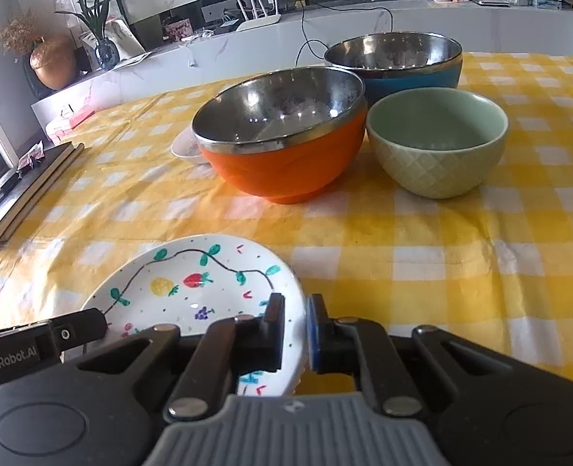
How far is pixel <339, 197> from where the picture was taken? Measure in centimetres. 26.1 cm
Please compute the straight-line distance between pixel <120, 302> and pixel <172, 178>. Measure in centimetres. 16.9 cm
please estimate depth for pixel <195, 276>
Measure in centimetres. 20.2 cm
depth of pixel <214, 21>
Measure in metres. 1.602 m
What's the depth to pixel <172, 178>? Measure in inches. 13.3 in
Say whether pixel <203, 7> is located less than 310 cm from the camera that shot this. Yes
